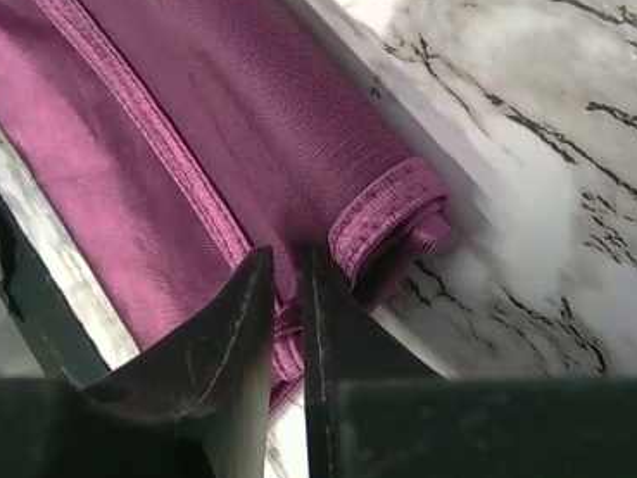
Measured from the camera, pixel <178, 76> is 16.6 cm away.
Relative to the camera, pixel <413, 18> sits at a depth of 10.9 cm.
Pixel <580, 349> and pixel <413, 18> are 6.1 cm apart.
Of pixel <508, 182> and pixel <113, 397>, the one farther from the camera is pixel <508, 182>.
